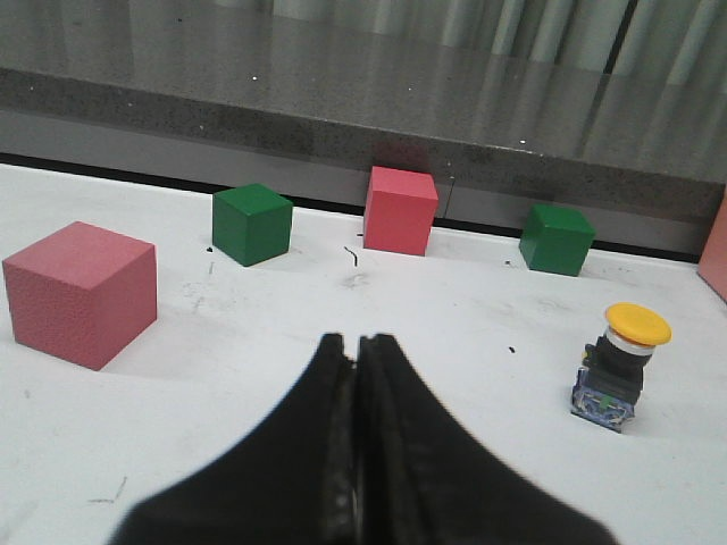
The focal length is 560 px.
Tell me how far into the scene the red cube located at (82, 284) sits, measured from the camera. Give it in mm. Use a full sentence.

The red cube located at (82, 284) lies at roughly 311 mm from the camera.

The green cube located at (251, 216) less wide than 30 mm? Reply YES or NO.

NO

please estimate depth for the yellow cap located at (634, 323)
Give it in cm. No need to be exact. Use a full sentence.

Relative to the camera, the yellow cap located at (634, 323) sits at a depth of 34 cm.

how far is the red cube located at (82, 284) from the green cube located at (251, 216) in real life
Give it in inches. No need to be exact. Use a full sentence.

Going straight from the green cube located at (251, 216) to the red cube located at (82, 284) covers 6 in.

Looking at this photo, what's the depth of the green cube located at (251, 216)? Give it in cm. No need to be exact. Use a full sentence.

Looking through the camera, the green cube located at (251, 216) is about 44 cm away.

